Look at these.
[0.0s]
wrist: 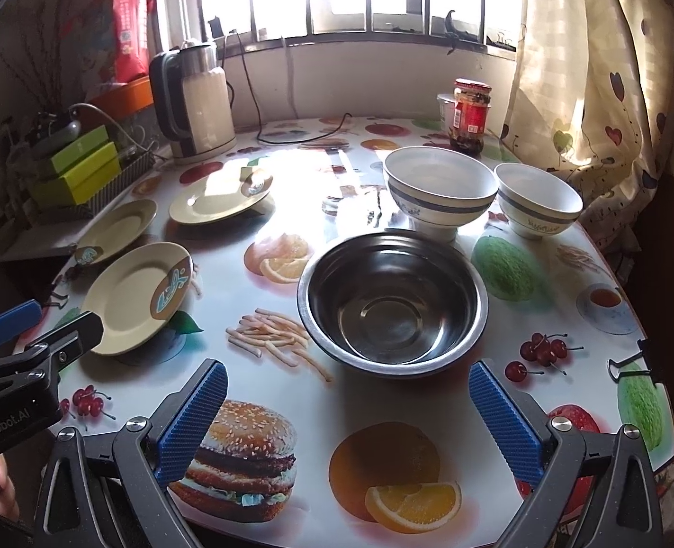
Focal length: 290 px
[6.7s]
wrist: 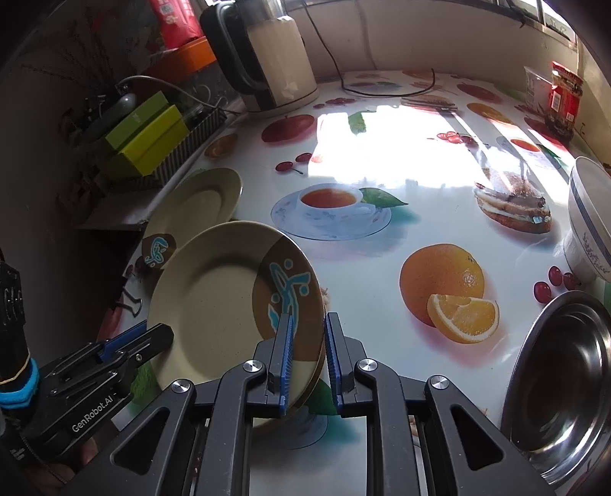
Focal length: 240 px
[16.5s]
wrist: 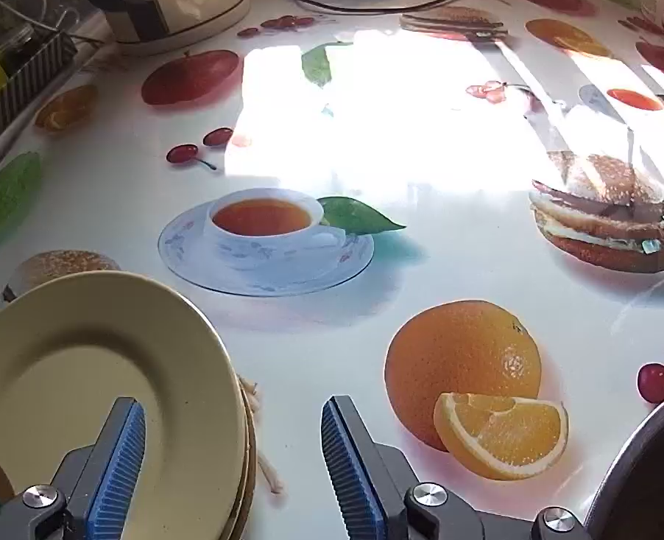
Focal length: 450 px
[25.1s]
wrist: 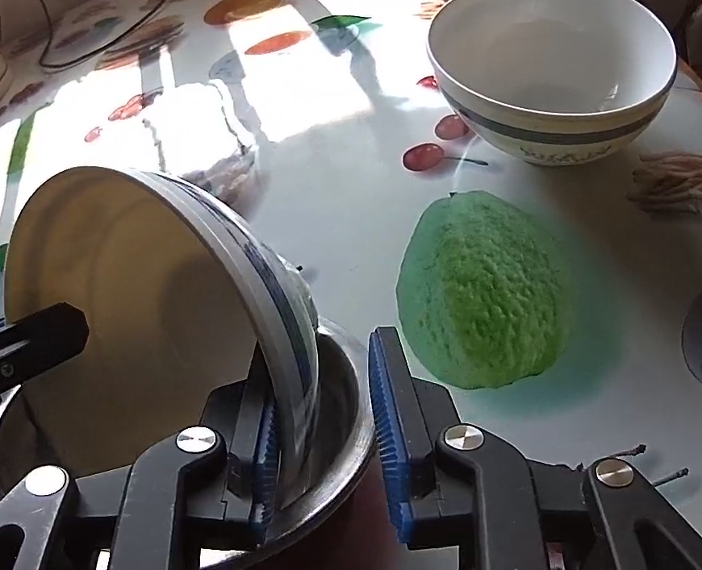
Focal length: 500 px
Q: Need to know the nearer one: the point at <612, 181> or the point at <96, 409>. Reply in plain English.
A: Going with the point at <96, 409>.
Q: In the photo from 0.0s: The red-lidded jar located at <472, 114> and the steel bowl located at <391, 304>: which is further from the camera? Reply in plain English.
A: The red-lidded jar is more distant.
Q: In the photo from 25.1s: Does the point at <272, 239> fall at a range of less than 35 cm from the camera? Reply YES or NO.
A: YES
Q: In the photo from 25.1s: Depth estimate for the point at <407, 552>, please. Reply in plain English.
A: Roughly 15.1 cm.
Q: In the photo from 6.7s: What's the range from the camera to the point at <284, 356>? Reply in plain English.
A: Roughly 8.6 cm.
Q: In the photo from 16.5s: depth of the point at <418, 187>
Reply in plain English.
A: About 22.8 cm.
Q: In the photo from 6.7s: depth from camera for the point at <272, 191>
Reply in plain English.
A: It's roughly 23.9 cm from the lens.
